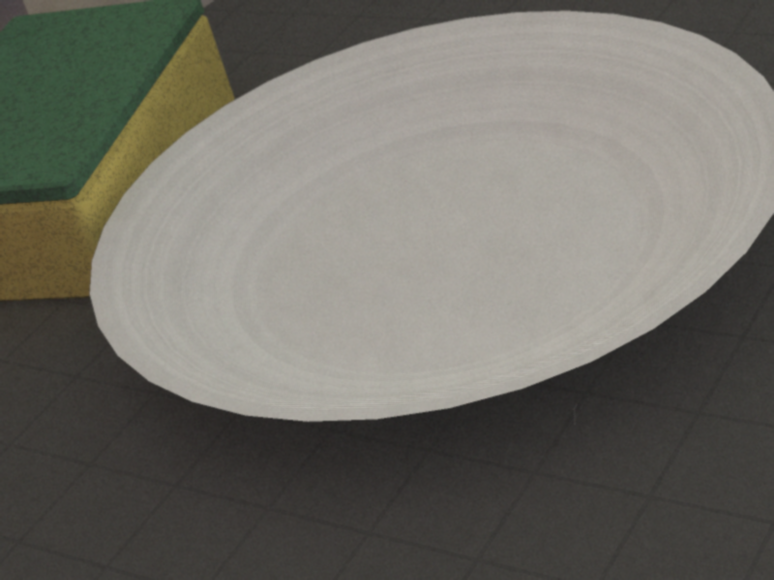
The plate at (438, 217) has a depth from the camera of 45.1 cm.
The direct distance between the spot at pixel (699, 250) and the plate at (438, 217) works out to 8.7 cm.
When the spot at pixel (158, 38) and the spot at pixel (699, 250) are compared by camera distance, the farther is the spot at pixel (158, 38).
The actual distance between the spot at pixel (601, 66) and the spot at pixel (158, 38) is close to 13.6 cm.
